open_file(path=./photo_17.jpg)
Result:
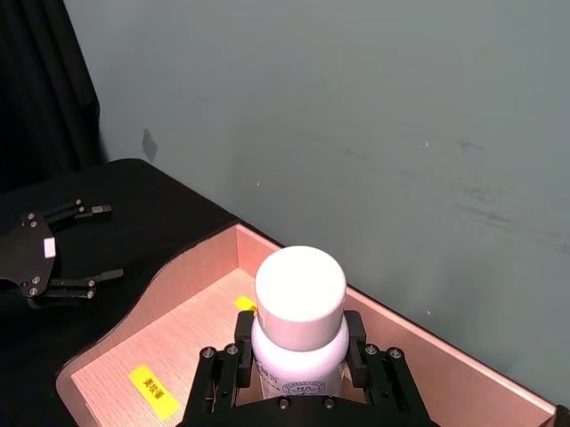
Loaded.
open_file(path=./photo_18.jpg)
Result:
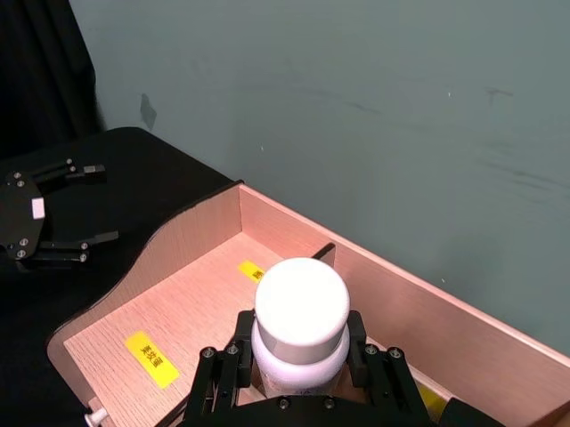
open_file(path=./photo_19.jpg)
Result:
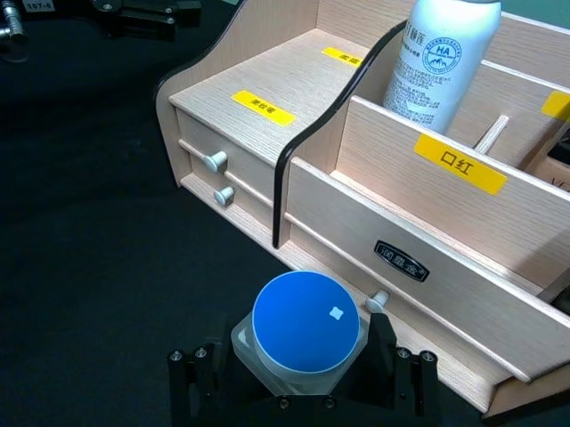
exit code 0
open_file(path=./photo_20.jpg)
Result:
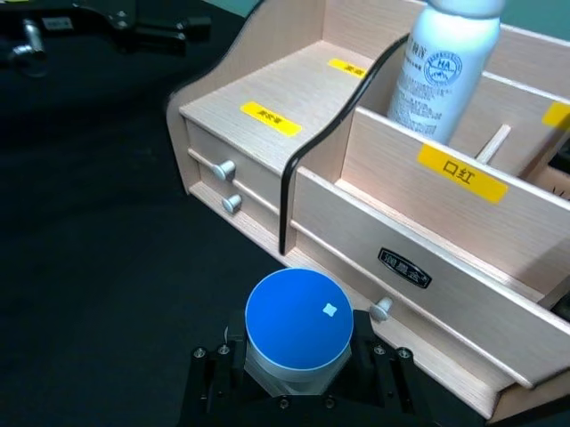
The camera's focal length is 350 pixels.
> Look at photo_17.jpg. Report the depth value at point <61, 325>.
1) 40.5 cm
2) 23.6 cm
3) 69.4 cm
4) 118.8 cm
1
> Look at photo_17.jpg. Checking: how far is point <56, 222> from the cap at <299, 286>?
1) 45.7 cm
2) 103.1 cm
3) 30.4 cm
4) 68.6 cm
3
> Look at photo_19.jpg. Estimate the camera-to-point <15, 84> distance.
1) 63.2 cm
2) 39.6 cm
2
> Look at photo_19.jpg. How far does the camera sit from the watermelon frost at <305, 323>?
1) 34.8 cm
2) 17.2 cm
2
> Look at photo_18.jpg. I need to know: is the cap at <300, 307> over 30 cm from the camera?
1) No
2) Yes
1
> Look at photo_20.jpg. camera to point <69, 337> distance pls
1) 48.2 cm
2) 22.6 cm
2
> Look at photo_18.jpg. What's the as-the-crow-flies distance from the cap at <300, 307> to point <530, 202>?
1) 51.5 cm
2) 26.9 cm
2
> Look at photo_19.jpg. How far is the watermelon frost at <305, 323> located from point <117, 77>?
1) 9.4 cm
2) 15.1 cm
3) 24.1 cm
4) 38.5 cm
4
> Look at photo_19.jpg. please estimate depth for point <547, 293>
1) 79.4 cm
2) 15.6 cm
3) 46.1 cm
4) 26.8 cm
2
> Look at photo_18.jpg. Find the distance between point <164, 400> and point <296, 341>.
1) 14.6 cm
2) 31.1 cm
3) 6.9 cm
1
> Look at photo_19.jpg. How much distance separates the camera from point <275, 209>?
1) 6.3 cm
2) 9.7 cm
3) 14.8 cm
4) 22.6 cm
4
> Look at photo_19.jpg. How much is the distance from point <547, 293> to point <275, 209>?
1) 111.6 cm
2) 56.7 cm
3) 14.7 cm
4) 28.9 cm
3
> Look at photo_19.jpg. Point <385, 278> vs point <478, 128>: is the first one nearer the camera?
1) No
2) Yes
2
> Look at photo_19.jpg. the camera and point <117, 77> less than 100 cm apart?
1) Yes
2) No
1
